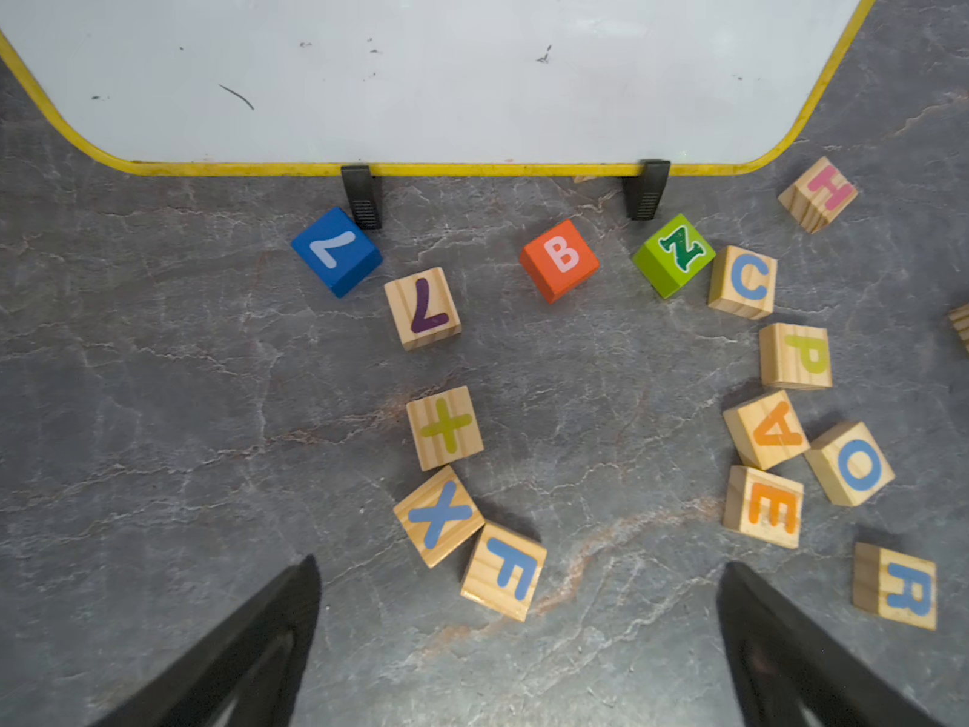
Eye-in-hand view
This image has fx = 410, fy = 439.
- Distance from the end of the fingers to the block at pixel 507,564, please. (Unit: mm)
= 90
